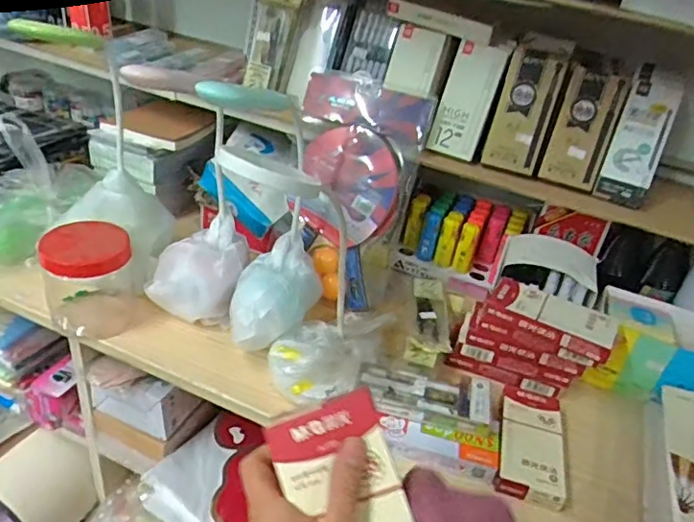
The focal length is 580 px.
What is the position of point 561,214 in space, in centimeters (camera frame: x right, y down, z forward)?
(30.3, -6.6, 82.1)

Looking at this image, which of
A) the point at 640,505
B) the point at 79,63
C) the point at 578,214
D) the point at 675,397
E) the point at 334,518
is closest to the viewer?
the point at 334,518

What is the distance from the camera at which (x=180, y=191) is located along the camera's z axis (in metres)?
1.008

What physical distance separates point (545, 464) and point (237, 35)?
2.733 feet

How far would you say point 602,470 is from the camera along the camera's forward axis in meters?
0.656

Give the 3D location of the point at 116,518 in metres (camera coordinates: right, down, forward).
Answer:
(-0.374, 0.417, 0.939)

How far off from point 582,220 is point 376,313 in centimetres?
31.7

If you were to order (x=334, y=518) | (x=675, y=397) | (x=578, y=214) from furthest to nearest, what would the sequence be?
(x=578, y=214) > (x=675, y=397) > (x=334, y=518)

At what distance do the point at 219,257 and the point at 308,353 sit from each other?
0.171 meters

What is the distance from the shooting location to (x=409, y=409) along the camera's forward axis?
2.127ft

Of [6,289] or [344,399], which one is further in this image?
[6,289]

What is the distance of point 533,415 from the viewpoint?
681 millimetres

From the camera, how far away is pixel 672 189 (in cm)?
84.2

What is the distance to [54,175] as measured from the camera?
2.957 feet

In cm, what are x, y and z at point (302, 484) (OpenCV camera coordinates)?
(-2.6, 13.2, 34.4)

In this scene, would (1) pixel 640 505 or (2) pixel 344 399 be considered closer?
(2) pixel 344 399

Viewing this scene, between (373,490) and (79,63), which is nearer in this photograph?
(373,490)

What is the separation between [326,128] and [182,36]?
0.425 metres

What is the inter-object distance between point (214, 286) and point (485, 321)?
34.5 cm

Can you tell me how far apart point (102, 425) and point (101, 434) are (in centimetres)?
2.6

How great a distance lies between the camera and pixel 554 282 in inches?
29.75

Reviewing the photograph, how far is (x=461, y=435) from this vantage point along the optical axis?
637 millimetres

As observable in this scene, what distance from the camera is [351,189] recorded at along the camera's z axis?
0.813m
